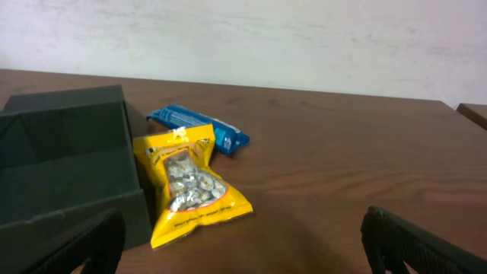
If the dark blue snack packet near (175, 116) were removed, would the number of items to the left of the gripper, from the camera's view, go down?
yes

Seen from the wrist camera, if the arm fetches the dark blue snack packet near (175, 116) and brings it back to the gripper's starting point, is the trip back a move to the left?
no

